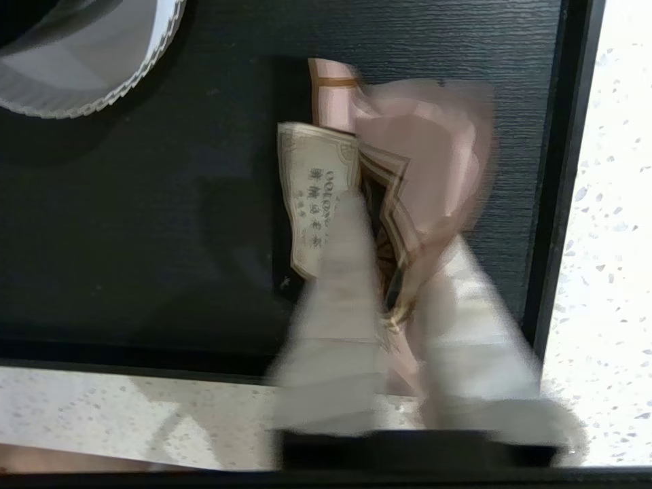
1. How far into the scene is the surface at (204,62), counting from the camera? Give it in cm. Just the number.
14.5
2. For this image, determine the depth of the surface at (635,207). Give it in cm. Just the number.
13.4
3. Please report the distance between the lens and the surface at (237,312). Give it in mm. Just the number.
181
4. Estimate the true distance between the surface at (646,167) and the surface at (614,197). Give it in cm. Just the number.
1.2
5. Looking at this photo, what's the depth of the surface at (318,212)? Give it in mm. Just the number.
128
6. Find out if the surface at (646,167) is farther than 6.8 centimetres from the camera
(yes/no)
Yes
